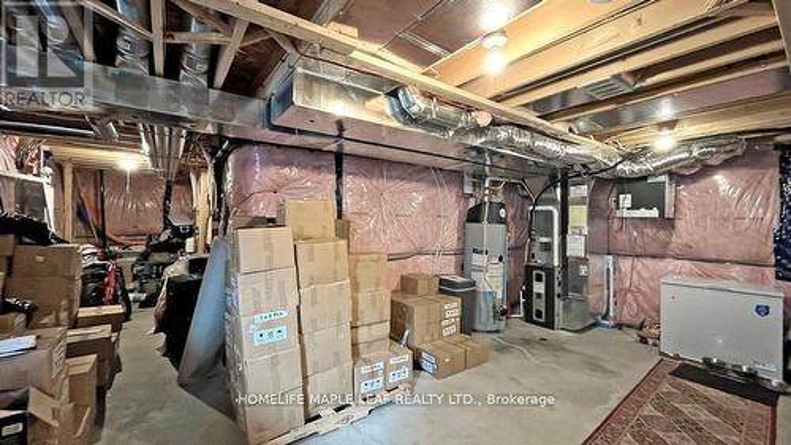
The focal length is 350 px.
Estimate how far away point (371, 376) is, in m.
2.537
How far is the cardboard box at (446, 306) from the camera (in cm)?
342.2
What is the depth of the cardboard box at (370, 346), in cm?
270.1
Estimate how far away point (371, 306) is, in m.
2.720
